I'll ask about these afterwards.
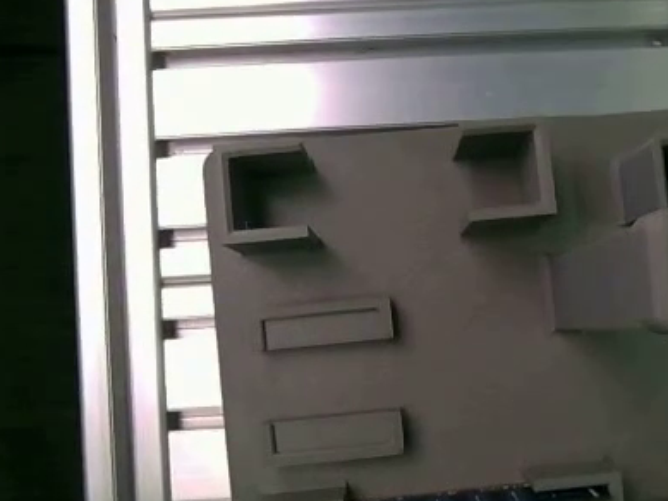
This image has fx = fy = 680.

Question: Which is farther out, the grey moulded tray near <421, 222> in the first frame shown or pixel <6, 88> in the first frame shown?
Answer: Pixel <6, 88> in the first frame shown.

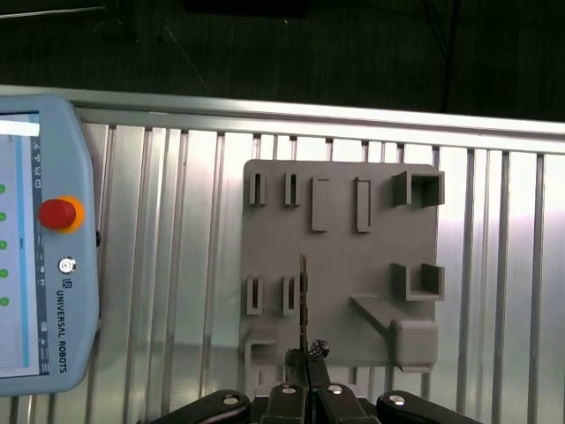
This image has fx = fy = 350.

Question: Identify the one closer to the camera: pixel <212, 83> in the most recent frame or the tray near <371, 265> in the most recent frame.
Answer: The tray near <371, 265> in the most recent frame.

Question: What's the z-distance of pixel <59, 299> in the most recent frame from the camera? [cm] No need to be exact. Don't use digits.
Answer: Thirty-four centimetres.

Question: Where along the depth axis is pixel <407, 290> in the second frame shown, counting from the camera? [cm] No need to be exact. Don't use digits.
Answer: Thirty-three centimetres.

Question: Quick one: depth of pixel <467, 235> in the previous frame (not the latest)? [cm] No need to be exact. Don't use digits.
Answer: Twenty-nine centimetres.

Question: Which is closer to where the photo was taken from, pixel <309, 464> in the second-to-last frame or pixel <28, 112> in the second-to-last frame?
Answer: Pixel <309, 464> in the second-to-last frame.

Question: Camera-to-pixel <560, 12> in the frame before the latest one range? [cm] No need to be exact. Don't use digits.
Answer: Thirty centimetres.

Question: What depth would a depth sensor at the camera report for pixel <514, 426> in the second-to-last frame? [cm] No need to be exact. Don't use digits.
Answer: Twenty-eight centimetres.

